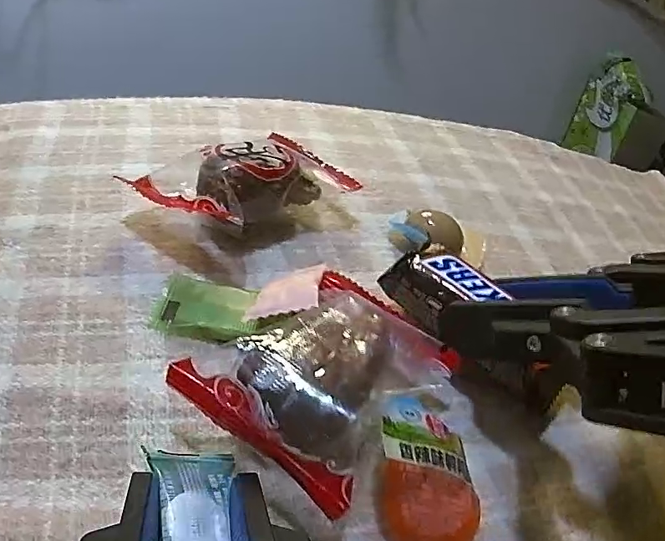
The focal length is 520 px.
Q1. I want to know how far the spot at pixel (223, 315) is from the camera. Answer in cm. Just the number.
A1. 16.3

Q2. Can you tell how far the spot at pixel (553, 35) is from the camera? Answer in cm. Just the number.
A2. 79.1

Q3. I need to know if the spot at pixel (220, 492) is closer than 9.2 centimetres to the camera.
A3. No

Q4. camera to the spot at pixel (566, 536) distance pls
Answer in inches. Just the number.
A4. 5.5

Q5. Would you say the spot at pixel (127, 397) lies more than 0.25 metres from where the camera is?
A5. No

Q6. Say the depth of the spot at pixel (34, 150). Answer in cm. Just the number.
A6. 21.7

